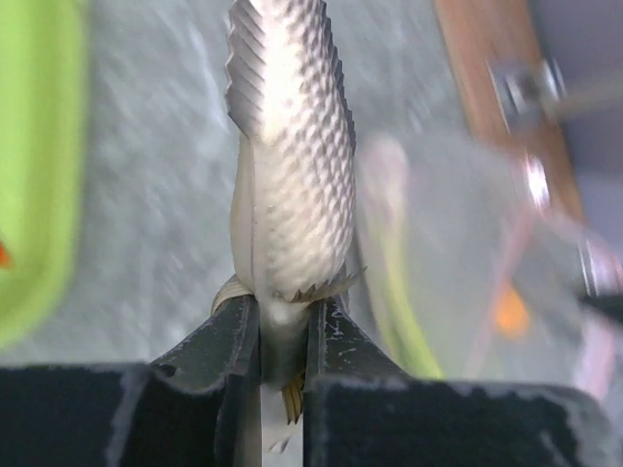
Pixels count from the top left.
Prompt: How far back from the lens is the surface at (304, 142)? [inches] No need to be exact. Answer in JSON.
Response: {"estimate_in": 4}

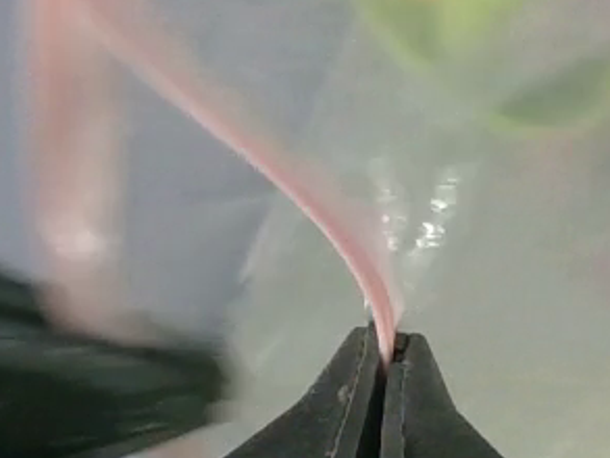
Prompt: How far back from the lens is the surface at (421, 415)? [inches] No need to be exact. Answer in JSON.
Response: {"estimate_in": 4}

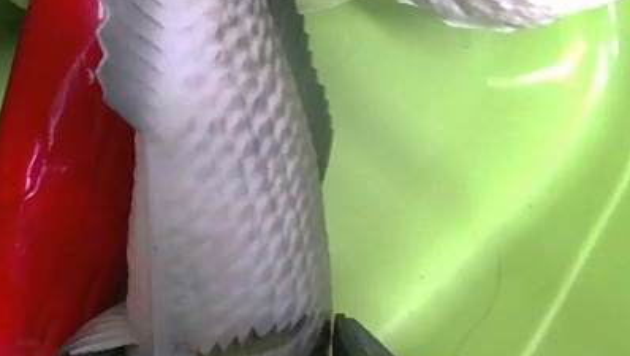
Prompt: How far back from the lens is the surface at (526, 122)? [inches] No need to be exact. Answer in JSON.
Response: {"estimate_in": 8}

